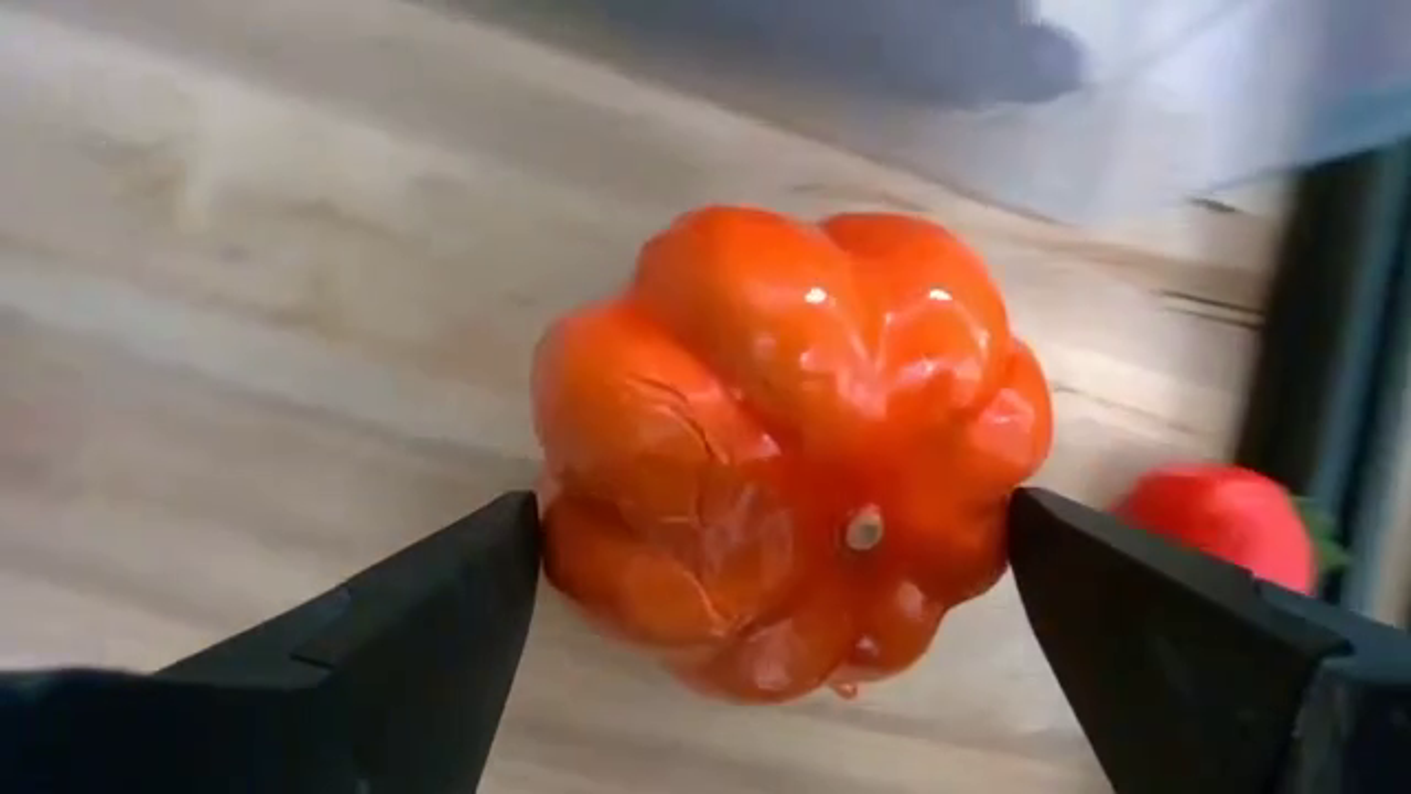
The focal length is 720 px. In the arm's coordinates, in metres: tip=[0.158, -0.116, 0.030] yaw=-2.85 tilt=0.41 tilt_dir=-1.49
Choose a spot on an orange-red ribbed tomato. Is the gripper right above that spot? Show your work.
Orange-red ribbed tomato: at (796, 420)
Going straight down, the gripper lands at: (787, 520)
Gap right in the image ≈ -0.003 m
Gap up in the image ≈ 0.015 m
Image right, in the arm's axes = (cos(yaw), sin(yaw)) = (cos(-2.85), sin(-2.85)) = (-0.958, -0.287)
Image up, in the arm's axes = (-sin(yaw), cos(yaw)) = (0.287, -0.958)
Move = gap right × image right + gap up × image up = -0.003 × (-0.958, -0.287) + 0.015 × (0.287, -0.958) = (0.007, -0.014) m
Target = tip + move = (0.158, -0.116) + (0.007, -0.014) = (0.165, -0.130) m
Length of the move = √(0.007² + (-0.014)²) = 0.016 m
Lined up (within 0.02 m)? 0.016 < 0.02, so yes
